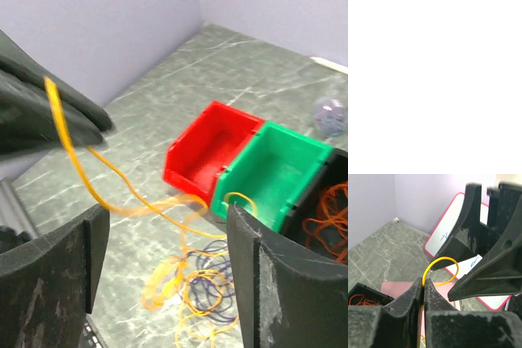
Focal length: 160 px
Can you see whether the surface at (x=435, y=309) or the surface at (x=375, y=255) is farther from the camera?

The surface at (x=375, y=255).

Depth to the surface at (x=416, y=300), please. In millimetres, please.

90 mm.

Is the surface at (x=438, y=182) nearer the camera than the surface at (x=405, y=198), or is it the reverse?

The surface at (x=438, y=182).

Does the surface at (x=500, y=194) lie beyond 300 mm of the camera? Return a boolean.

False

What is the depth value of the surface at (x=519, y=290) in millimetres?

169 mm.

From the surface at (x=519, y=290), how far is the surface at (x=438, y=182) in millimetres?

655 mm.

